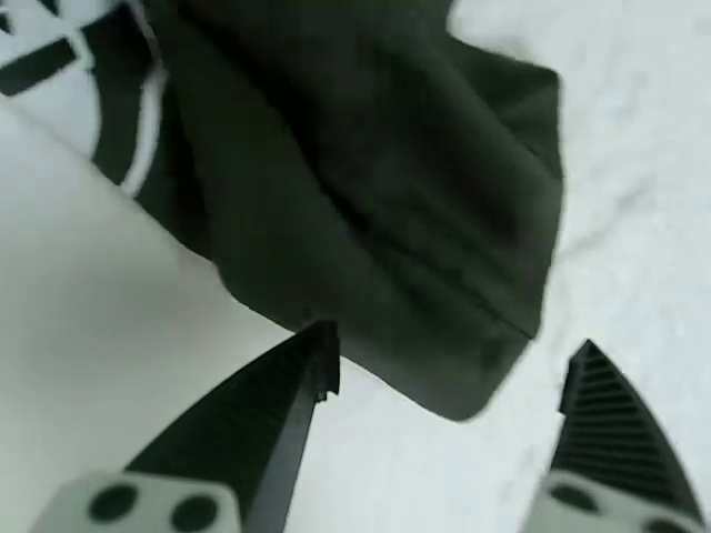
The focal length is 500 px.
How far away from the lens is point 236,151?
160 millimetres

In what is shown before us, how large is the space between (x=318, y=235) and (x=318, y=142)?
0.103 feet

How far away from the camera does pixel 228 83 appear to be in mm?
158

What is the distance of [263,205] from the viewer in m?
0.164

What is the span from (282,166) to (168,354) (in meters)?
0.073

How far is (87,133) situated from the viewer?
15.4cm

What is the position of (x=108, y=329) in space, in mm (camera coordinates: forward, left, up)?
(164, 84, -20)

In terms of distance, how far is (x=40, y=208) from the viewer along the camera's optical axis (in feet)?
0.513

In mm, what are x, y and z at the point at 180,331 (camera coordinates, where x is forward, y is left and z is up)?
(167, 62, -21)

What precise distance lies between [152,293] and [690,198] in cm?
19.1

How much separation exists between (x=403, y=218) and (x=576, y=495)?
115 millimetres

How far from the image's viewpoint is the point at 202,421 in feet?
0.308

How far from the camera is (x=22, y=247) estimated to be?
158mm

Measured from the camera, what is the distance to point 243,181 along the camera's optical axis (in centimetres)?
16.2

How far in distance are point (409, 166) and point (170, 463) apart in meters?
0.121

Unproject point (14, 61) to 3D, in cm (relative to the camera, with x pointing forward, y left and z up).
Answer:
(14.9, 10.6, 6.2)

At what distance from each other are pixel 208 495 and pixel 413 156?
0.127 metres

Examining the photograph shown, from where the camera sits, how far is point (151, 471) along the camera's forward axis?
81 millimetres
